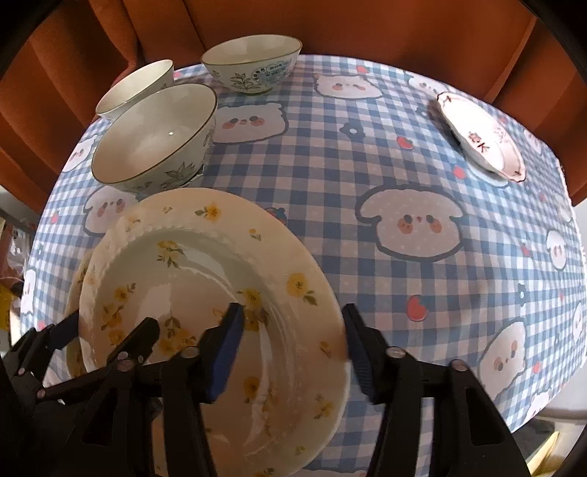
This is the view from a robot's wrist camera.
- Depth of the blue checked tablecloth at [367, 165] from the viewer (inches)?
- 8.0 inches
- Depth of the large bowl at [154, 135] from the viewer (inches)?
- 6.9 inches
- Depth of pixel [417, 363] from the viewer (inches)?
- 2.5 inches
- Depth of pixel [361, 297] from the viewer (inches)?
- 6.4 inches
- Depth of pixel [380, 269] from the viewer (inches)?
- 6.7 inches
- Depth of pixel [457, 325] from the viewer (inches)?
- 6.0 inches
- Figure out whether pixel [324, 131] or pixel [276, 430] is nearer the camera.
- pixel [276, 430]
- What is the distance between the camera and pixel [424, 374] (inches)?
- 2.4 inches
